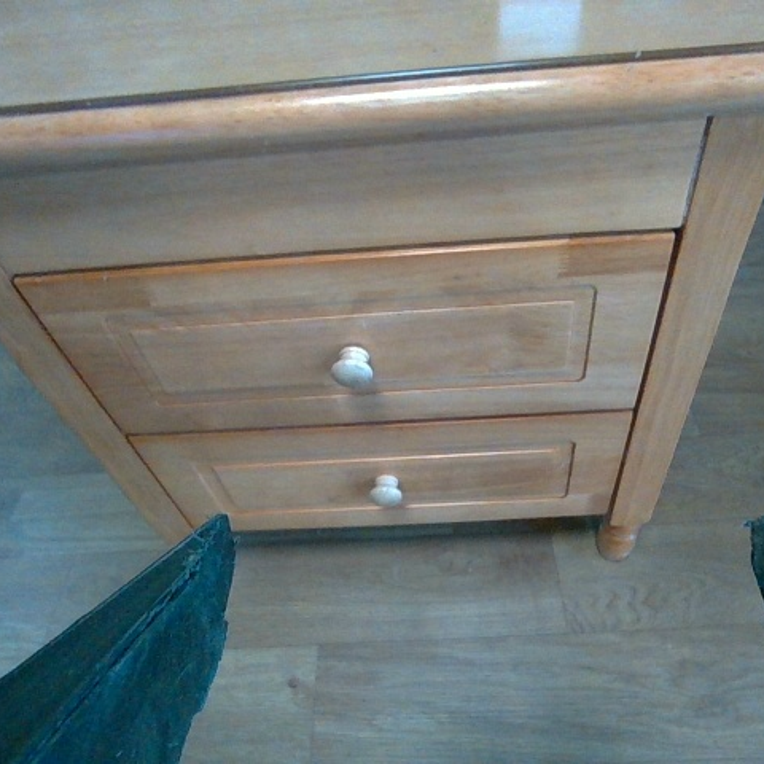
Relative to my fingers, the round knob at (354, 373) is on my left.
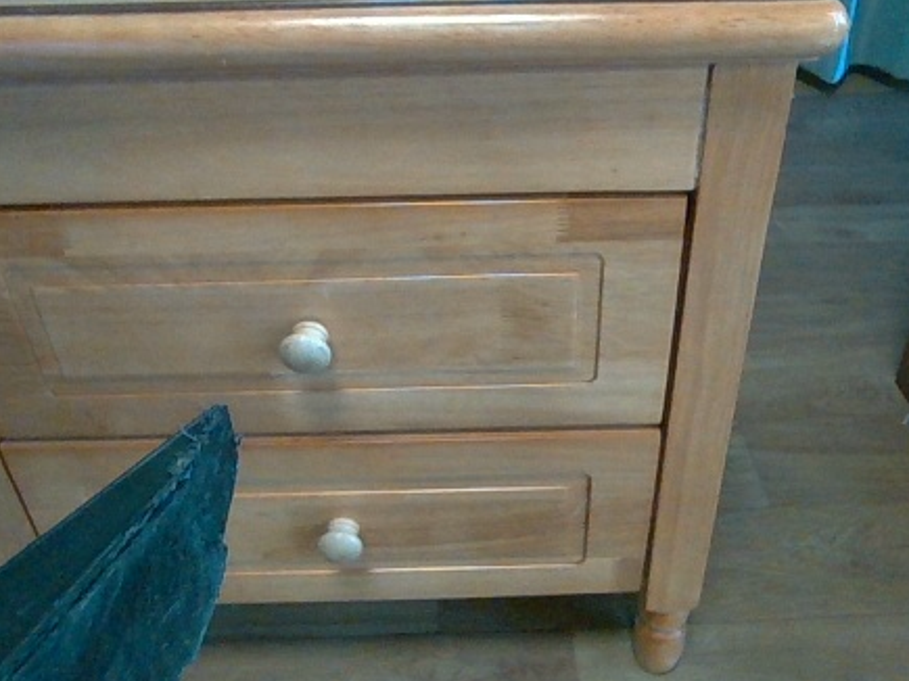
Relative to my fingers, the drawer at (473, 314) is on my left.
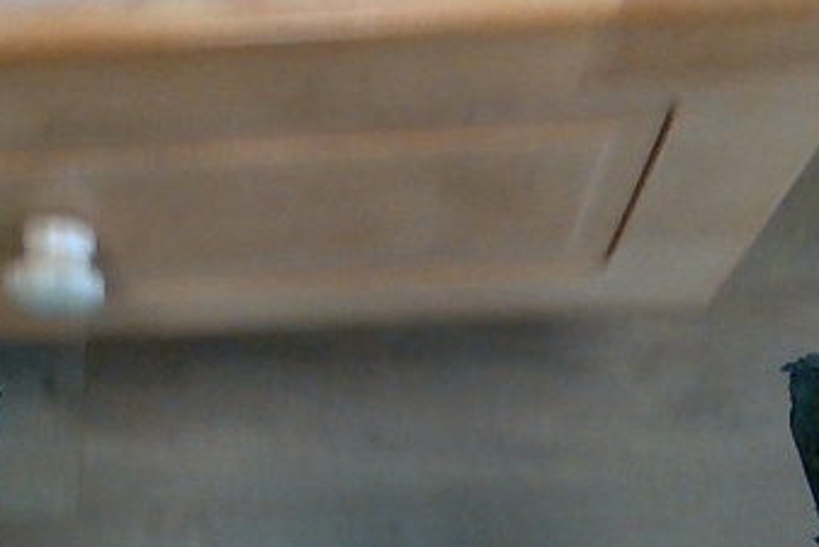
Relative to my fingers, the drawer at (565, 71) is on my right.
